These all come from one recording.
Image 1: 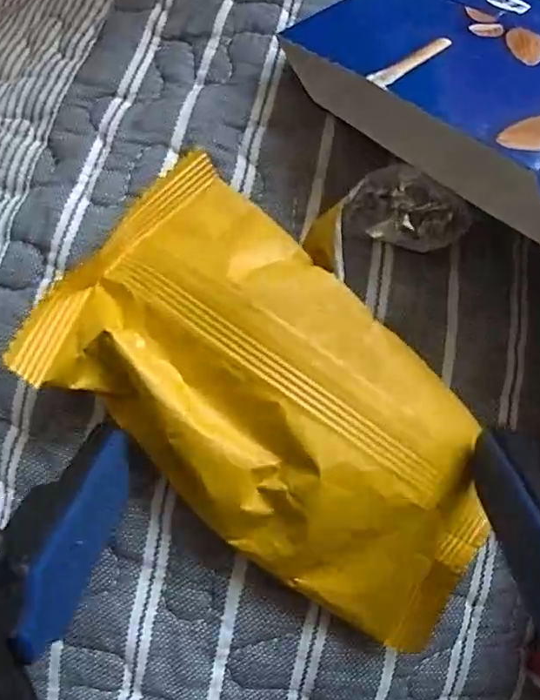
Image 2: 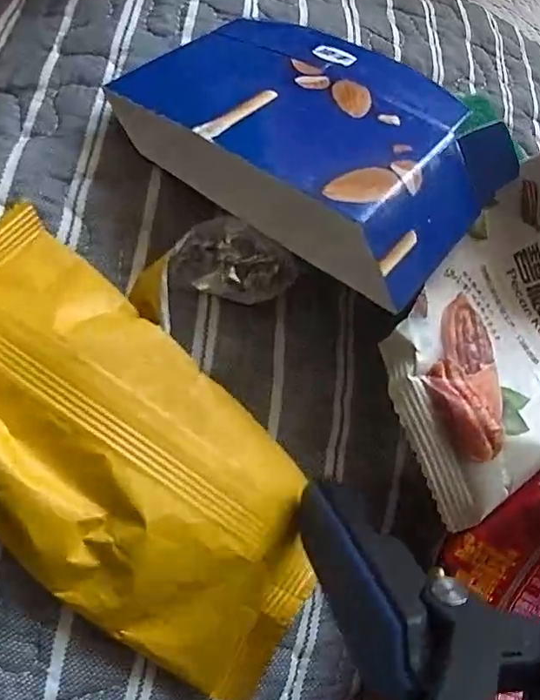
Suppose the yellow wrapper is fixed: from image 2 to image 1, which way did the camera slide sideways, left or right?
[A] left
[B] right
[A]
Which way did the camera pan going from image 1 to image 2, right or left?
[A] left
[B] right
[B]
